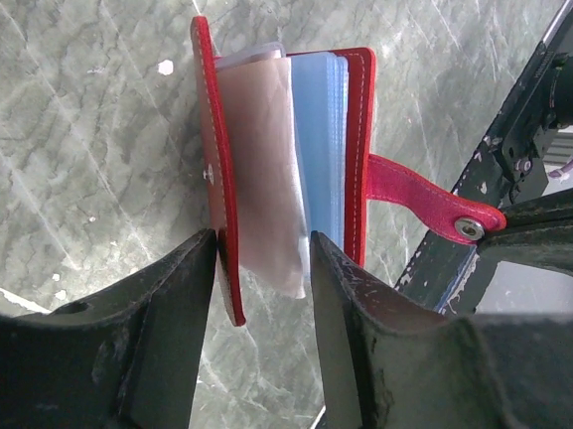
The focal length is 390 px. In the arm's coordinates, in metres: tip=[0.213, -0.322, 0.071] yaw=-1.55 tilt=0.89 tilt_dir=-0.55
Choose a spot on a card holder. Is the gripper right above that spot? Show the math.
Card holder: at (372, 176)
Where the gripper would land: (272, 238)
Gap right in the image ≈ 0.038 m
Gap up in the image ≈ 0.023 m
Image right, in the arm's axes = (cos(yaw), sin(yaw)) = (cos(-1.55), sin(-1.55)) = (0.021, -1.000)
Image up, in the arm's axes = (-sin(yaw), cos(yaw)) = (1.000, 0.021)
Move = gap right × image right + gap up × image up = 0.038 × (0.021, -1.000) + 0.023 × (1.000, 0.021) = (0.024, -0.038) m
Goal = tip + move = (0.213, -0.322) + (0.024, -0.038) = (0.237, -0.360) m
Distance to move = √(0.024² + (-0.038)²) = 0.045 m
Lined up (within 0.02 m)? 0.045 ≥ 0.02, so no
